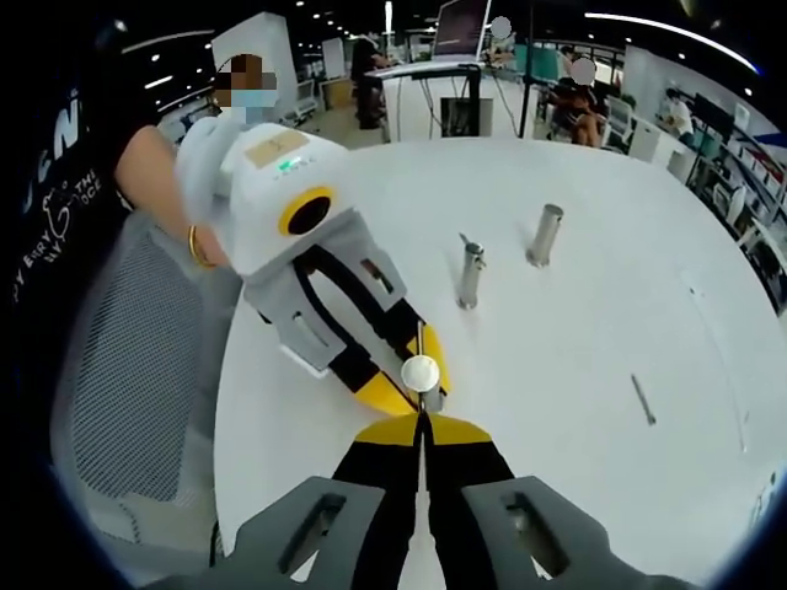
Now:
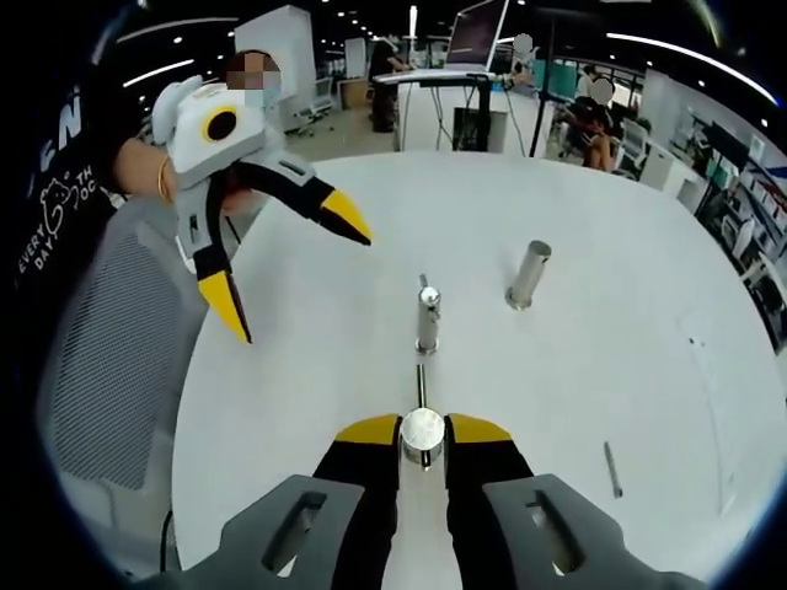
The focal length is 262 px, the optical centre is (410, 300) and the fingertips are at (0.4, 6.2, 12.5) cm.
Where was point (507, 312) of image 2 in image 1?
[529, 270]
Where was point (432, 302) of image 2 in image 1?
[478, 253]
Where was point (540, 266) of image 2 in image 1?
[555, 225]
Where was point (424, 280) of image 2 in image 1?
[464, 240]
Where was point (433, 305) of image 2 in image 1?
[478, 256]
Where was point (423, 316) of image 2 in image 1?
[467, 270]
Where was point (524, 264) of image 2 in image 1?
[541, 225]
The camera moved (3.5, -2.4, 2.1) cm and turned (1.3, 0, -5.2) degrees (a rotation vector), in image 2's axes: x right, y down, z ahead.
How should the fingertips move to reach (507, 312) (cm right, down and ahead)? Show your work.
Match in image 1: (529, 270)
Lens distortion: too large to triangulate
Depth ≈ 22.2 cm
Right of the camera ≈ 8.7 cm
Down from the camera ≈ 1.1 cm
From the fingertips = (right, down, depth) - fingertips = (8.7, 1.1, 22.2) - (0.4, 6.2, 12.5) = (8.3, -5.1, 9.7) cm
Would the fingertips close on that exact spot? no
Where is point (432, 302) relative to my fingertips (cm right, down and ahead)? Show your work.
Match in image 1: (478, 253)
Lens distortion: small
Corrected for the turn = (478, 253) rotated by (-1.3, 0, 5.2) degrees = (481, 265)
Shift in x = 481 - 432 = 49 px
Pixels from centre = 481 - 410 = 71 px
Depth = (focal length · move right - pixels from centre · move ahead) / shift = (262 · 3.5 - 71 · 2.1) / 49 = (917 - 149.1) / 49 = 767.9 / 49 = 15.7 cm
Right of the camera = (x - centre x) · depth / focal length = (432 - 410) · 15.7 / 262 = 1.3 cm
Down from the camera = (y - centre y) · depth / focal length = (302 - 300) · 15.7 / 262 = 0.1 cm
From the fingertips = (right, down, depth) - fingertips = (1.3, 0.1, 15.7) - (0.4, 6.2, 12.5) = (0.9, -6.1, 3.2) cm
Would the fingertips close on that exact spot? no
